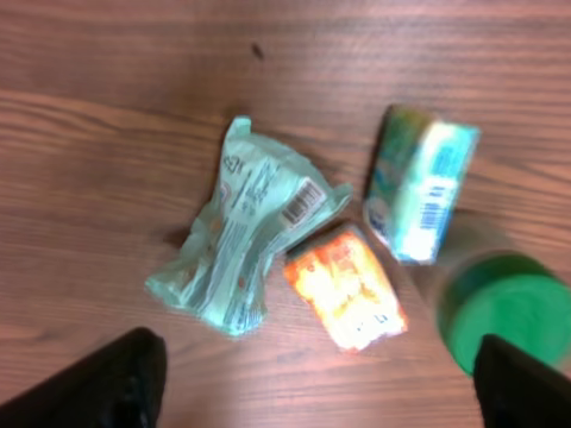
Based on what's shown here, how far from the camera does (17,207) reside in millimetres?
252

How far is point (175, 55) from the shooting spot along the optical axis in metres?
0.22

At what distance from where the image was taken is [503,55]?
0.689ft

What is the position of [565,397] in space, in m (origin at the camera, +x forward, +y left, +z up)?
(0.060, -0.047, -0.031)

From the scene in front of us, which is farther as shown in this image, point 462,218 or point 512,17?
point 462,218

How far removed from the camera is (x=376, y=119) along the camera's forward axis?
8.87 inches

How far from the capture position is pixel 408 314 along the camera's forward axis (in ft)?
0.90

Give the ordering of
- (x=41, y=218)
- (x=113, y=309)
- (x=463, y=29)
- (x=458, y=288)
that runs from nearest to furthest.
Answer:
(x=458, y=288), (x=463, y=29), (x=41, y=218), (x=113, y=309)

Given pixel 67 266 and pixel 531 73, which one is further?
pixel 67 266

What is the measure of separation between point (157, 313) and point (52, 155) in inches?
4.78

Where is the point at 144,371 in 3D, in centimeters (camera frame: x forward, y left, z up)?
(9.1, 3.2, -3.6)

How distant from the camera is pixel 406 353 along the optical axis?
0.29m

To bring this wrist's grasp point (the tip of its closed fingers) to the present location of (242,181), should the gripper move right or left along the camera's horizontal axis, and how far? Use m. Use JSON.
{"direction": "left", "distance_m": 0.030}

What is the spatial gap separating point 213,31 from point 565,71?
0.665 feet

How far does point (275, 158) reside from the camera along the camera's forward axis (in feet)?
0.70

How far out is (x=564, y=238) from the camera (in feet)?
0.82

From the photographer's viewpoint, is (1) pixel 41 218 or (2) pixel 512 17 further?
(1) pixel 41 218

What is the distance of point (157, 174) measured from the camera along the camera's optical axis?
24.2 cm

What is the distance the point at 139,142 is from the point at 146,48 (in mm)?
52

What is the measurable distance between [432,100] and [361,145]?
0.160 ft

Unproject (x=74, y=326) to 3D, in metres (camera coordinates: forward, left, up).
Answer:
(0.284, 0.148, -0.079)

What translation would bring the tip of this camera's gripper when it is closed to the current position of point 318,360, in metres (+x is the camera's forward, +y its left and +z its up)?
(0.196, -0.018, -0.077)

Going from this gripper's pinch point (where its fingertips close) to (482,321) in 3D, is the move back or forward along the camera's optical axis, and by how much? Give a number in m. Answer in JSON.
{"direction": "forward", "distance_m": 0.081}

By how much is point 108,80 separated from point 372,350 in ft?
0.82

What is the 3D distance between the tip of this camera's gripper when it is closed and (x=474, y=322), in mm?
117

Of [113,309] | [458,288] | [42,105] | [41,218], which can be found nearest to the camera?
[458,288]

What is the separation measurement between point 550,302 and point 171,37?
235 millimetres
